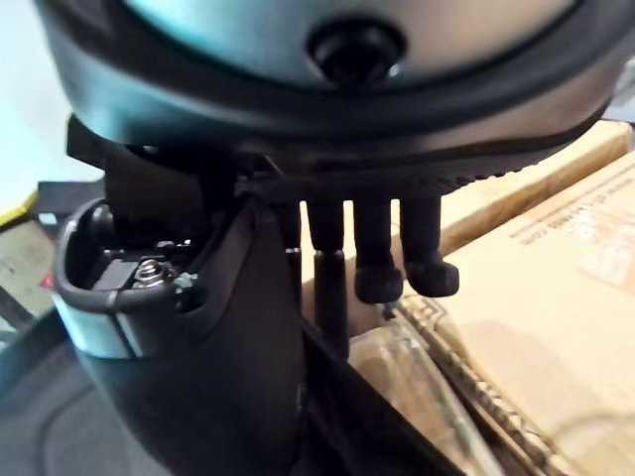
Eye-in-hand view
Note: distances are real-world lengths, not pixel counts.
The point at (x=47, y=320) lies at a distance from the point at (x=142, y=320) of about 0.243 m.
The scene depth at the point at (x=236, y=394) is 0.058 m.
Of the point at (x=274, y=344) and the point at (x=47, y=320), the one in front from the camera's view is the point at (x=274, y=344).
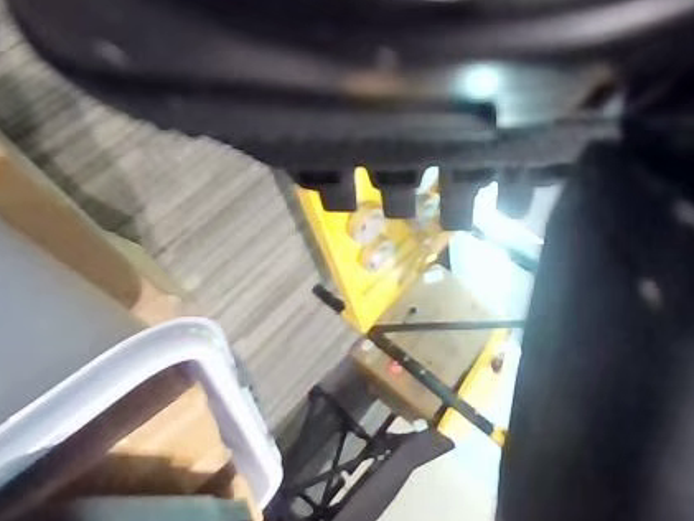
The point at (x=162, y=208) lies at a distance from the point at (x=86, y=180) of about 0.170 m.
The scene depth at the point at (x=229, y=286) is 1.395 m.
Of the point at (x=205, y=261) and the point at (x=112, y=178), the one in front from the camera's view is the point at (x=112, y=178).
